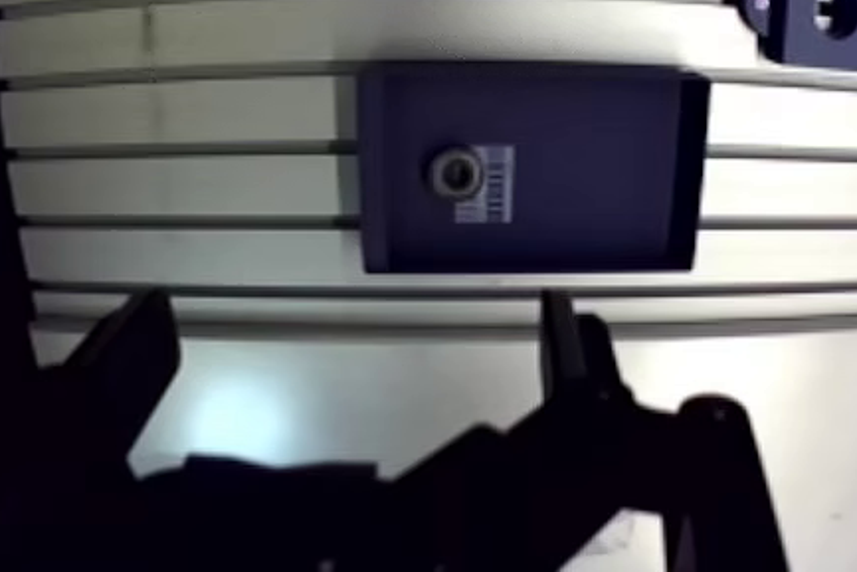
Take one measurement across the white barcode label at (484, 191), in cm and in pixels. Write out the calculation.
Actual size: about 4.9 cm
Endpoints: (484, 145), (484, 222)
Size in pixels = 222 - 145 = 77 px
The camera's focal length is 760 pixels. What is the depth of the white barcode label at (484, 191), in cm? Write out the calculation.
Depth = focal length * actual size / size in pixels = 760 * 4.9 / 77 = 48.4 cm
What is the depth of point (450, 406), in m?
0.52
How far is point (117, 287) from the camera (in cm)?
49.4
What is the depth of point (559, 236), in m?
0.49
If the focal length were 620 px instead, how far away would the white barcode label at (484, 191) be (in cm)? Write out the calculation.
Depth = focal length * actual size / size in pixels = 620 * 4.9 / 77 = 39.5 cm
